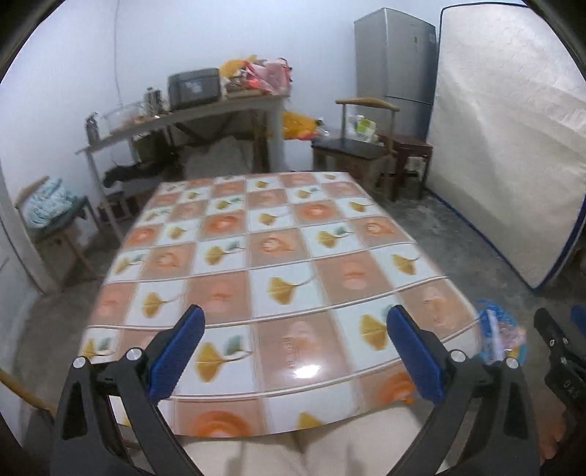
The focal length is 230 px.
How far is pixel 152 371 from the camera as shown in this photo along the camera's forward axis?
0.197 feet

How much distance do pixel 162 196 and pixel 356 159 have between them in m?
0.902

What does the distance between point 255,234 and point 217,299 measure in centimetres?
15.3

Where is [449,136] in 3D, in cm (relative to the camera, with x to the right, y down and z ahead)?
(117.7, -82.7, 123.3)

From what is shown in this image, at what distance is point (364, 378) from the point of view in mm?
194

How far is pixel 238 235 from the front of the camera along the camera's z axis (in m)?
0.402

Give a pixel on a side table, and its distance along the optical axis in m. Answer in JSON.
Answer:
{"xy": [182, 113], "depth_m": 0.763}

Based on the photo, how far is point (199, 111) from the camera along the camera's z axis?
30.70 inches

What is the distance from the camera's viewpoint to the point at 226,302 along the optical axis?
28.2 cm

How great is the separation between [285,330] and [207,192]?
456 mm

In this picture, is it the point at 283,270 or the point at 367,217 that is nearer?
the point at 283,270

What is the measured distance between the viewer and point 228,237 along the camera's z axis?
39.6 cm

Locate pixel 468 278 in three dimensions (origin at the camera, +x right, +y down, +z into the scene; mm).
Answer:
(873, 160, 860)

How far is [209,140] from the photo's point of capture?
166.3 cm

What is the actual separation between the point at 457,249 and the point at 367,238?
1.041 m

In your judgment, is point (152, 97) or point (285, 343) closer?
point (285, 343)

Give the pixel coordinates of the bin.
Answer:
(502, 335)

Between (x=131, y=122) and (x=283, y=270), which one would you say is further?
(x=131, y=122)

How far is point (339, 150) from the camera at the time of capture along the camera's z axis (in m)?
1.112
